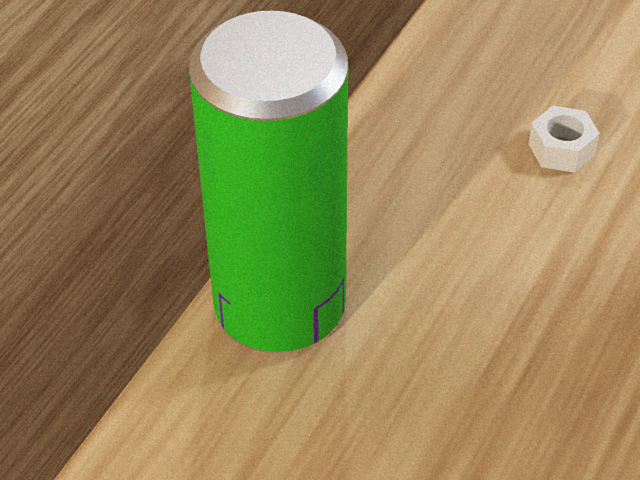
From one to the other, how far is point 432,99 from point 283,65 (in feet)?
0.639

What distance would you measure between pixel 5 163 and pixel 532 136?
34.6cm

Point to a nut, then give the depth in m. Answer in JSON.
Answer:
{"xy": [564, 128], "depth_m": 0.628}

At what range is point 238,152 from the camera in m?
0.469

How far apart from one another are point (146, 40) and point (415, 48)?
302 millimetres

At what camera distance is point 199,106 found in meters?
0.468

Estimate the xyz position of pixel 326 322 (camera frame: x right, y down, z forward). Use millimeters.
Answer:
(3, 32, 547)

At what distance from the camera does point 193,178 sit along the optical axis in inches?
42.07

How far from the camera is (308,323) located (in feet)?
1.770

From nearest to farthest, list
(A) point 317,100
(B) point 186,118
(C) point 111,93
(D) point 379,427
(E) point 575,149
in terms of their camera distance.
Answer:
(A) point 317,100 < (D) point 379,427 < (E) point 575,149 < (C) point 111,93 < (B) point 186,118

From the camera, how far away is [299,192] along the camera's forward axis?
19.03 inches

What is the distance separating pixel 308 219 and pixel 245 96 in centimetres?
5.9

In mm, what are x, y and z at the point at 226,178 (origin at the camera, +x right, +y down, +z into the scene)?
(-32, -21, 482)

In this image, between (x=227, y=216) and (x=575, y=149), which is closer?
(x=227, y=216)

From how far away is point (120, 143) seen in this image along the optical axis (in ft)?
3.101

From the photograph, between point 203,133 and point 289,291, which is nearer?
point 203,133

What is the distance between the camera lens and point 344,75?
46.7 cm

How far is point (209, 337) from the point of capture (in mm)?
560
